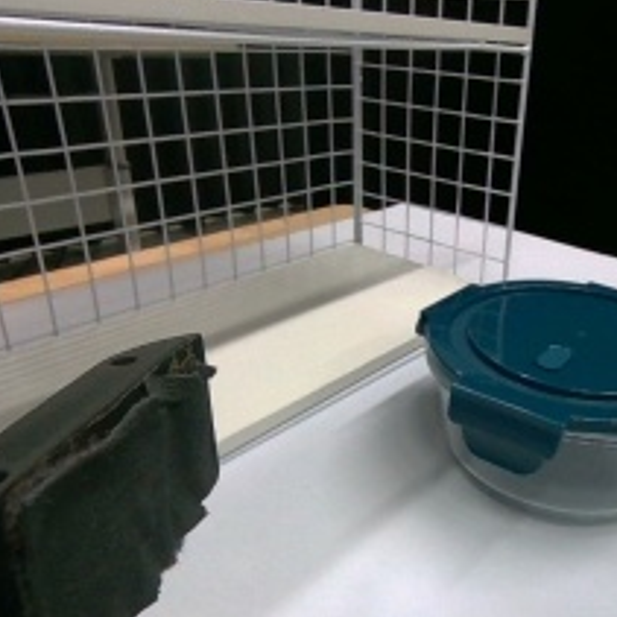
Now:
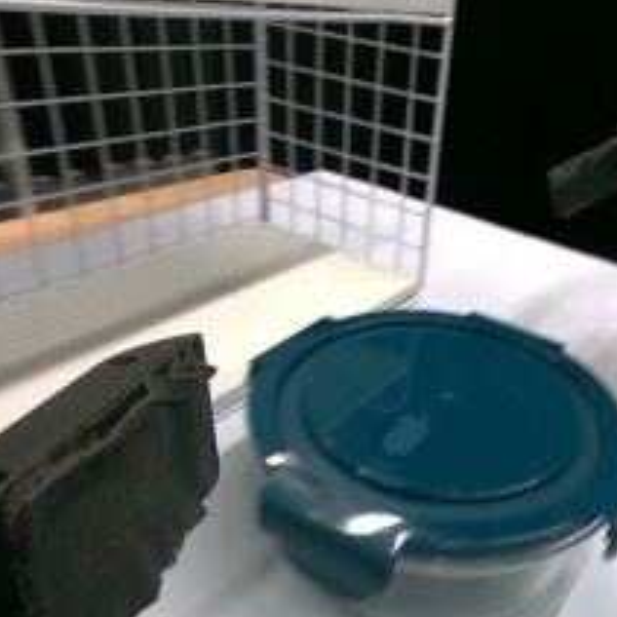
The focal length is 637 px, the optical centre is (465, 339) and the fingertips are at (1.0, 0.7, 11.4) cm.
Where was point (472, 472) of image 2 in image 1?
[610, 380]
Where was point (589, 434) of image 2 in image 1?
out of view
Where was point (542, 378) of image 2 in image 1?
out of view
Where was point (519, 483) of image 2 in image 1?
out of view
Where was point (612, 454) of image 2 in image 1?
out of view
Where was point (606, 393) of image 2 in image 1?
out of view
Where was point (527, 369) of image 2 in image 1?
out of view
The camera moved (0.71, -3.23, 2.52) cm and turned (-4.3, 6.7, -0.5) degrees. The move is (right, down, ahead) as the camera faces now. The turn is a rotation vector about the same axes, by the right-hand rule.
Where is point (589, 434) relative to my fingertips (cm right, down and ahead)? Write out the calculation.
Same point in image 1: out of view, so can't triangulate
Estimated depth ≈ 24.6 cm
Right of the camera = (x - centre x) × depth / focal length = (589 - 465) × 24.6 / 637 = 4.8 cm
Down from the camera = (y - centre y) × depth / focal length = (434 - 339) × 24.6 / 637 = 3.7 cm
From the fingertips = (right, down, depth) - fingertips = (4.8, 3.7, 24.6) - (1.0, 0.7, 11.4) = (3.8, 3.0, 13.2) cm
Would the fingertips close on that exact spot? no
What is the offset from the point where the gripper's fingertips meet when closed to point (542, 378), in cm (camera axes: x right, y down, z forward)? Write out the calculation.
Same point in image 1: out of view, so can't triangulate
Estimated depth ≈ 26.9 cm
Right of the camera = (x - centre x) × depth / focal length = (542 - 465) × 26.9 / 637 = 3.3 cm
Down from the camera = (y - centre y) × depth / focal length = (378 - 339) × 26.9 / 637 = 1.6 cm
From the fingertips = (right, down, depth) - fingertips = (3.3, 1.6, 26.9) - (1.0, 0.7, 11.4) = (2.3, 0.9, 15.5) cm
Would the fingertips close on that exact spot? no
